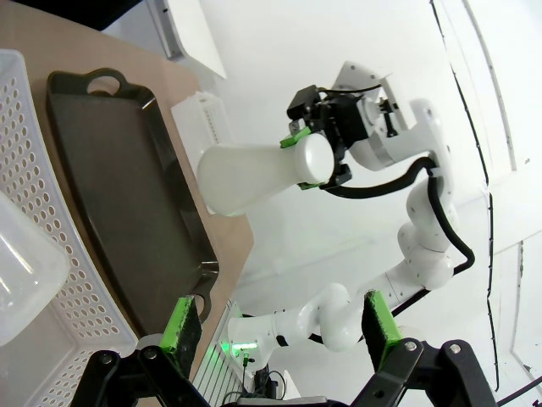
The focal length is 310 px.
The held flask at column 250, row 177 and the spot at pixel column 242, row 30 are 125 cm apart.
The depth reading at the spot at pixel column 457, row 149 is 132 cm.
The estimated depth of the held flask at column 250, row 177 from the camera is 35 cm.
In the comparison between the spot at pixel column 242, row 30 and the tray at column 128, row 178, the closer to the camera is the tray at column 128, row 178.
